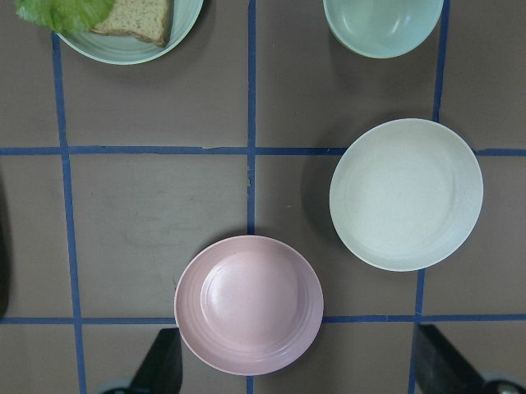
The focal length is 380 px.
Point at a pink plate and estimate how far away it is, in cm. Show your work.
Position in the image: (250, 304)
Endpoints: (226, 239), (271, 372)
Size in the image = √((271 − 226)² + (372 − 239)²) = 140 px
True size ≈ 19.7 cm
Distance = focal length × true size ÷ size in the image = 380 × 19.7 ÷ 140 = 53.5 cm
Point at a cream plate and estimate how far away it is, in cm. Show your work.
Position in the image: (405, 193)
Endpoints: (329, 194), (482, 194)
Size in the image = 482 − 329 = 153 px
True size ≈ 19.9 cm
Distance = focal length × true size ÷ size in the image = 380 × 19.9 ÷ 153 = 49.4 cm
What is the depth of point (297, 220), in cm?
52.2
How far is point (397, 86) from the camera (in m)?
0.49
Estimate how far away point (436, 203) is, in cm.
51.7
